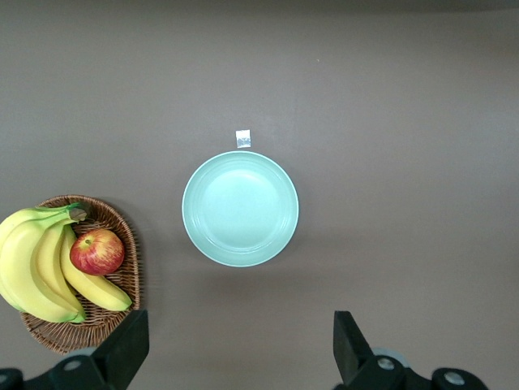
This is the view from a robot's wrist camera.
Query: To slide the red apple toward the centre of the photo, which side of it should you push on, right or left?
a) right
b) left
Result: b
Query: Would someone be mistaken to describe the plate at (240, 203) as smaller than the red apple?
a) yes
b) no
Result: a
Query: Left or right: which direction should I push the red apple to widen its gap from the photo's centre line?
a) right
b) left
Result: b
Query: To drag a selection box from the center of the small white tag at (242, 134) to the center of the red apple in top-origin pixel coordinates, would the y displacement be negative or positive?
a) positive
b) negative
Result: a
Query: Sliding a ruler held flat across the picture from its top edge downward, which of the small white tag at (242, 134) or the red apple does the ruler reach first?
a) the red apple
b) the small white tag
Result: b
